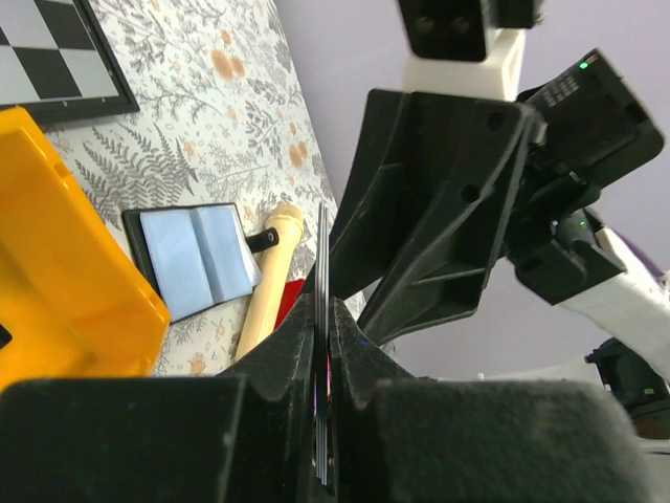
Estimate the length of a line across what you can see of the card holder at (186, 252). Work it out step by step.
Actual span ≈ 9.9 cm
Edge pixels: (190, 206), (225, 300)
Span in pixels = √((225 - 190)² + (300 - 206)²) = 100 px
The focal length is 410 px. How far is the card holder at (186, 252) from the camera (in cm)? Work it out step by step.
Distance = focal length · actual span / span in pixels = 410 · 9.9 / 100 = 40.6 cm
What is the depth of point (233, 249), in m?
0.44
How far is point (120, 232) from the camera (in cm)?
33.4
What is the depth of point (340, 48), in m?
0.76
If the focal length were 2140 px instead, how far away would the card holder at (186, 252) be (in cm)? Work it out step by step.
Distance = focal length · actual span / span in pixels = 2140 · 9.9 / 100 = 211.9 cm
